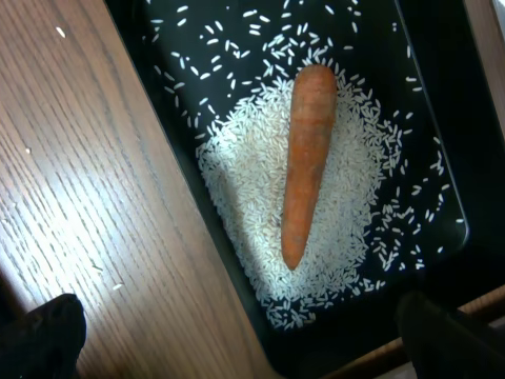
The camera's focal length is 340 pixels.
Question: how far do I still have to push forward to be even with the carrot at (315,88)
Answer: roughly 5.4 inches

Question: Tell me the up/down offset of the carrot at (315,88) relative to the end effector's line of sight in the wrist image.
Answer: 1.4 inches up

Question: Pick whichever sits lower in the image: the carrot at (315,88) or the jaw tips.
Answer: the jaw tips

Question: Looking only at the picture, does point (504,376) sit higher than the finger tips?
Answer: no

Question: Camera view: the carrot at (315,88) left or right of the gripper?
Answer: right

